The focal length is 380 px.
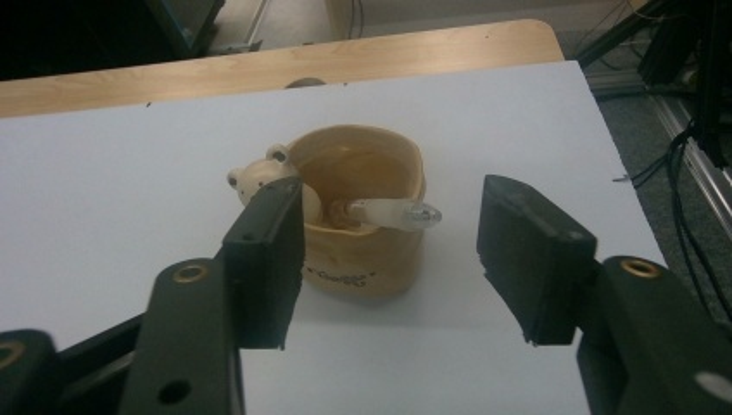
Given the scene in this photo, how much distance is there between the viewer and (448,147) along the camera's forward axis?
0.930 ft

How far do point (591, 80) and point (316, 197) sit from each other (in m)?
1.300

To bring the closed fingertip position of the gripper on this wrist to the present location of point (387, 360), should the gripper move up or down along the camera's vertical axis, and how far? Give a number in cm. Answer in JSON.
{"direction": "down", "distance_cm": 7.5}

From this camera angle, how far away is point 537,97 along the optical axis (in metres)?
0.297

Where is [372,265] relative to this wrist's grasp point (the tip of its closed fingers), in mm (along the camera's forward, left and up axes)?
(73, 5, -20)

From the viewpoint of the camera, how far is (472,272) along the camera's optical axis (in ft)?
0.739

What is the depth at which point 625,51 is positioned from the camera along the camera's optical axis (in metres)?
1.218

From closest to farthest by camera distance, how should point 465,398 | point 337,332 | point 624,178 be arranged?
point 465,398
point 337,332
point 624,178

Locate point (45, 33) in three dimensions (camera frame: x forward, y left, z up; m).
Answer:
(1.174, 1.004, 0.550)

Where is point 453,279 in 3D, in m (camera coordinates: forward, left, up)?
(0.225, -0.053, -0.042)

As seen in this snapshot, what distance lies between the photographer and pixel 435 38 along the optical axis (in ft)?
1.277

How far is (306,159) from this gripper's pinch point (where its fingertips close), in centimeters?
10.8

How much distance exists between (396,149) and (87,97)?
0.411m

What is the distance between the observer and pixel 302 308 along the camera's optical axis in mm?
229

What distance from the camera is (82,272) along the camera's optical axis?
27.1 centimetres

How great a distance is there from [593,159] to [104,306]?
348 mm

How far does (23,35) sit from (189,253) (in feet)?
4.690

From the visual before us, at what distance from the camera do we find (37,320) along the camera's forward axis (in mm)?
253

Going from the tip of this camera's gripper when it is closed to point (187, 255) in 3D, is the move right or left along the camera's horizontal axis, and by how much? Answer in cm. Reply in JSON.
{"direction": "left", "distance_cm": 13.5}

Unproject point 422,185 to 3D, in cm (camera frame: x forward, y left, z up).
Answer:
(17.7, -2.7, 1.1)

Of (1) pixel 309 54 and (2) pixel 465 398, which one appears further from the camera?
(1) pixel 309 54

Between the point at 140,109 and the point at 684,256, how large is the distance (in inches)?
44.04

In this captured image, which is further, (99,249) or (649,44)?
(649,44)

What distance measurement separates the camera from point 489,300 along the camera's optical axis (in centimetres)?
21.4

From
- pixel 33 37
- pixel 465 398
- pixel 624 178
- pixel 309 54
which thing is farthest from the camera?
pixel 33 37

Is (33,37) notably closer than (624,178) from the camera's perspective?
No

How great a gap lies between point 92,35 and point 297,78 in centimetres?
119.8
